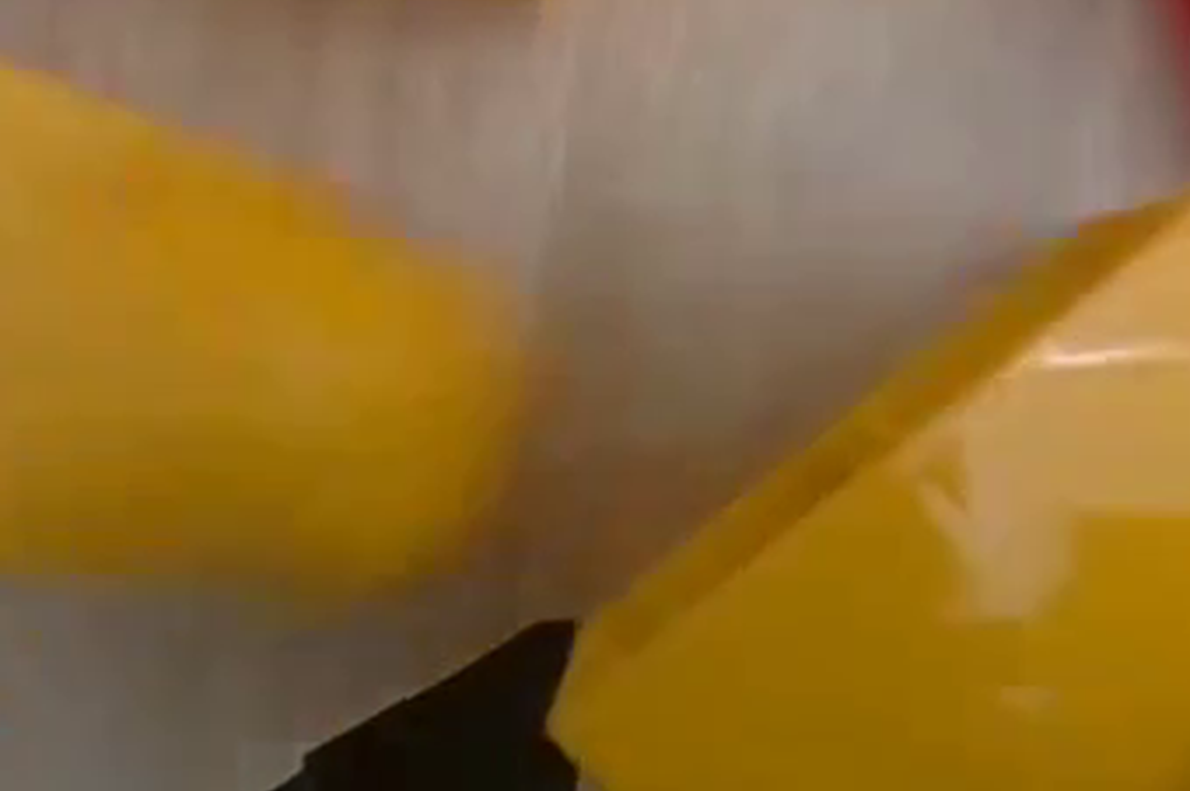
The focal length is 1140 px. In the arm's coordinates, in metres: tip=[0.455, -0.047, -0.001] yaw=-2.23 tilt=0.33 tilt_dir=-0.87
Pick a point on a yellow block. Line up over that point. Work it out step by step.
Yellow block: pixel (967, 617)
Spot straight below the gripper: (854, 674)
Error right in the image: about 0.001 m
Error up in the image: about 0.011 m
Image right, in the arm's axes = (cos(yaw), sin(yaw)) = (cos(-2.23), sin(-2.23)) = (-0.612, -0.790)
Image up, in the arm's axes = (-sin(yaw), cos(yaw)) = (0.790, -0.612)
Move = error right * image right + error up * image up = 0.001 * (-0.612, -0.790) + 0.011 * (0.790, -0.612) = (0.008, -0.008) m
Goal = tip + move = (0.455, -0.047) + (0.008, -0.008) = (0.463, -0.055) m
Distance to move = sqrt(0.008^2 + (-0.008)^2) = 0.011 m
Lined up before the move (within 0.02 m)? 0.011 < 0.02, so yes
